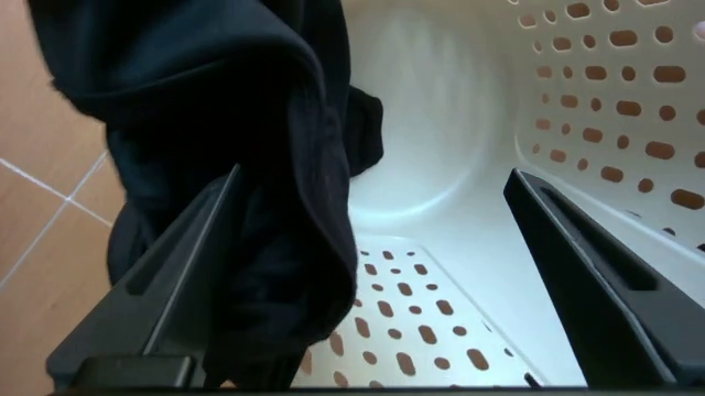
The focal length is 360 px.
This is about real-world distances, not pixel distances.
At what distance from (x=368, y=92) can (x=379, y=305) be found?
0.816ft

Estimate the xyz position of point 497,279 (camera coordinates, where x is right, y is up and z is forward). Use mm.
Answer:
(152, -86, 371)

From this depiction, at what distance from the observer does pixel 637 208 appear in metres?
0.339

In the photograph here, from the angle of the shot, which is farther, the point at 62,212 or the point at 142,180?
the point at 62,212

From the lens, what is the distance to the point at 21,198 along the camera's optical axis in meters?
0.411

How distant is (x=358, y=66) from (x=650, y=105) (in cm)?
29.3

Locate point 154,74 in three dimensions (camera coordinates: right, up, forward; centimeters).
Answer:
(-5.1, 3.2, 9.2)

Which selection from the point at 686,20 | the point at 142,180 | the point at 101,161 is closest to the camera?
the point at 142,180

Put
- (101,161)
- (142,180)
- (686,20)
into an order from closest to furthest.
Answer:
(142,180) < (686,20) < (101,161)

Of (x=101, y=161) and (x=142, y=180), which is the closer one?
(x=142, y=180)

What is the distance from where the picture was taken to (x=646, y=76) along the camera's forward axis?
0.320 meters

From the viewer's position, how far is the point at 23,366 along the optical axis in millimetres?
482

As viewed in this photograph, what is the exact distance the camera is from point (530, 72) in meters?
0.421

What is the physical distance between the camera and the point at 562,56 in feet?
1.260

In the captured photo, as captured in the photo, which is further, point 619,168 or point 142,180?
point 619,168

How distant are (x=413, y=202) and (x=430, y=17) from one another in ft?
0.739

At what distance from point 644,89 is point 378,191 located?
0.950 ft

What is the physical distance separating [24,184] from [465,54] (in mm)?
536

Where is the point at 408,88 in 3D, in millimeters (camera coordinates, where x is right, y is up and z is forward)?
(69, 133, 438)

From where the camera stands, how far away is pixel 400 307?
0.345m

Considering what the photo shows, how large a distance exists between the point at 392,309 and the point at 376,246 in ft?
0.346

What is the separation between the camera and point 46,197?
0.416m

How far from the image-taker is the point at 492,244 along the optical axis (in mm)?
407
